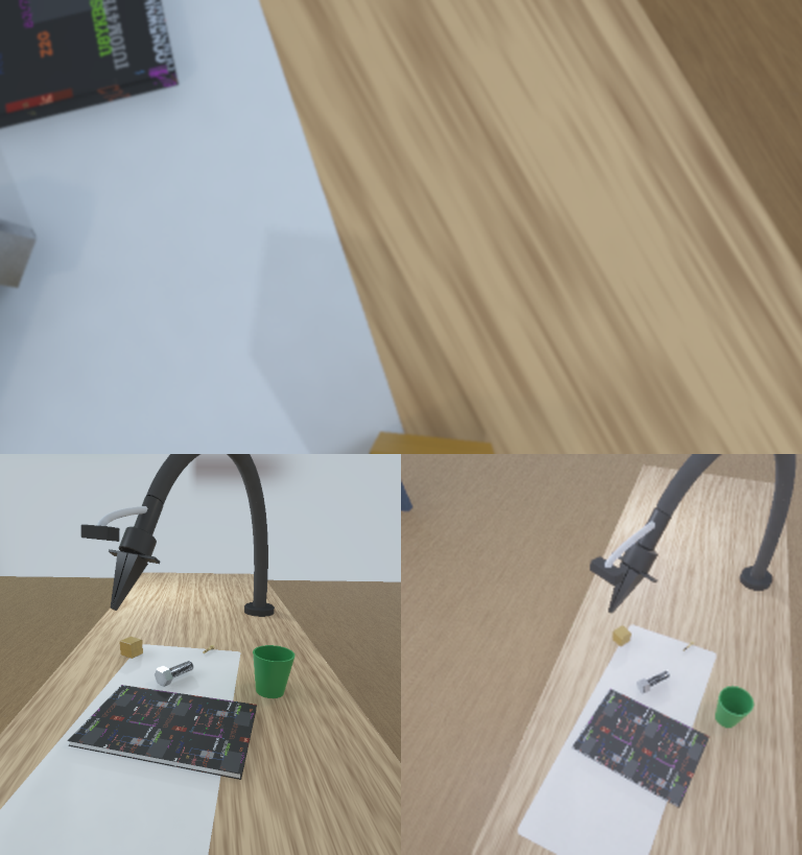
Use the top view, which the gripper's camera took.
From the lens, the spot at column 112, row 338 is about 24.6 centimetres away.
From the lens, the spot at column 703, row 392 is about 23.3 centimetres away.
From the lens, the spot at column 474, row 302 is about 24.0 centimetres away.
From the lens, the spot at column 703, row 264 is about 23.7 centimetres away.
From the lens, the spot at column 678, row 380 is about 23.4 centimetres away.
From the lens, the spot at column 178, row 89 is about 25.3 centimetres away.
